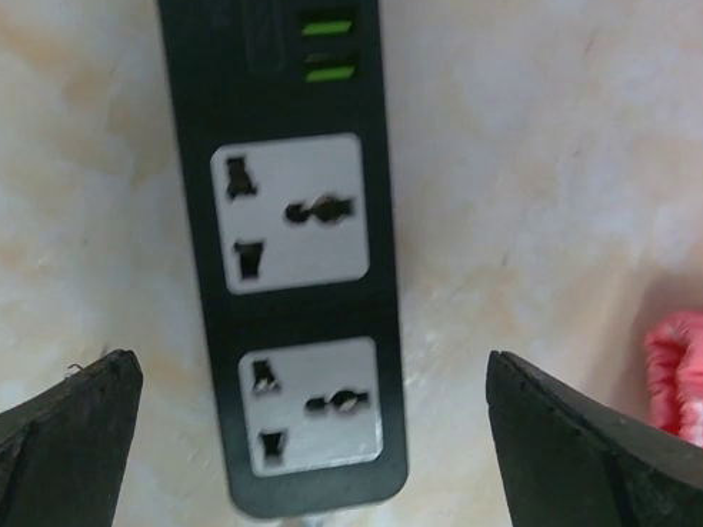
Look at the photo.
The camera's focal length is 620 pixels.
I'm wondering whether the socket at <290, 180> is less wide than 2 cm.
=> no
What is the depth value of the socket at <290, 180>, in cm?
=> 14
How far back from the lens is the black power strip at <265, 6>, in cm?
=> 13
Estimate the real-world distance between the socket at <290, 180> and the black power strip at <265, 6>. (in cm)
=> 4
